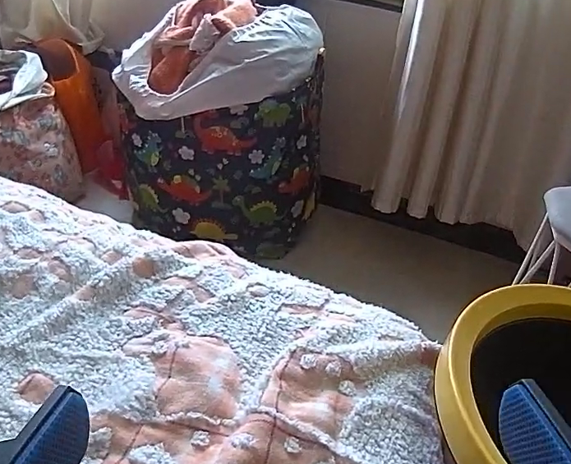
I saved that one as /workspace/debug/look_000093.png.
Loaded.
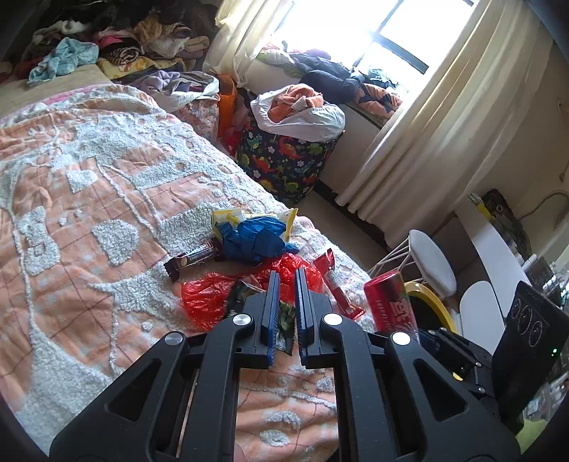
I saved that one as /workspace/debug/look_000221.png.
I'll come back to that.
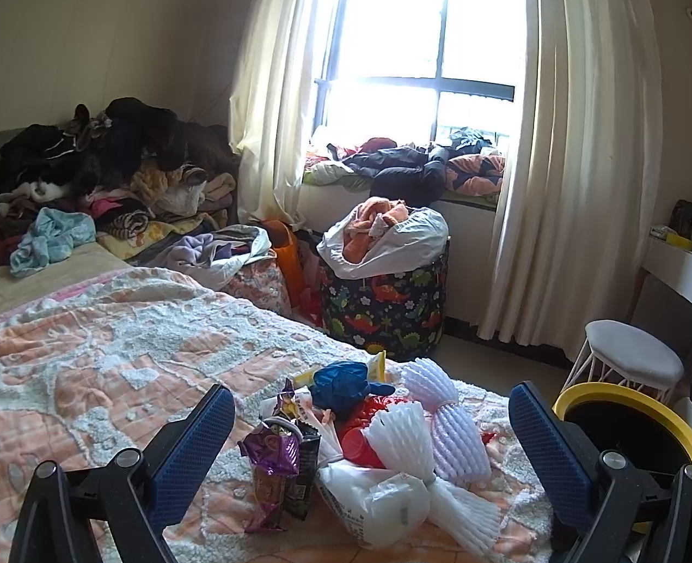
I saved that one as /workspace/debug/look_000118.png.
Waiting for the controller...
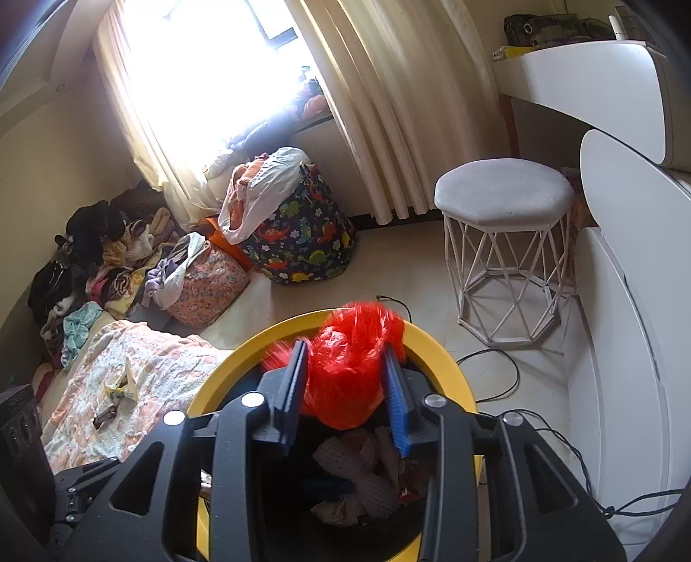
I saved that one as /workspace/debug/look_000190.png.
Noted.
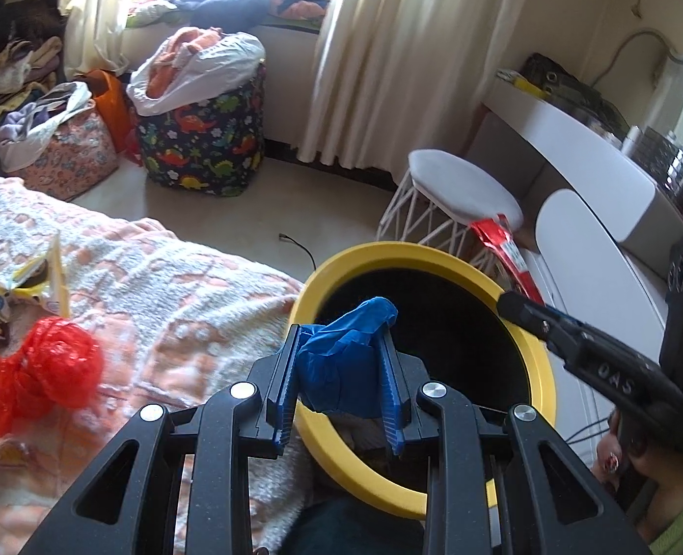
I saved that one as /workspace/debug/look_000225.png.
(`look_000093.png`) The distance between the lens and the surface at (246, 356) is 302 mm.
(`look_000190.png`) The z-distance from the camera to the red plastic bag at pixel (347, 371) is 108 mm.
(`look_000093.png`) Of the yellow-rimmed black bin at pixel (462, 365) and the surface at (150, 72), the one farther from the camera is the surface at (150, 72).
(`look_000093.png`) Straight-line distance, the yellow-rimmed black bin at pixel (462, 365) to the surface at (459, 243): 1276 mm.
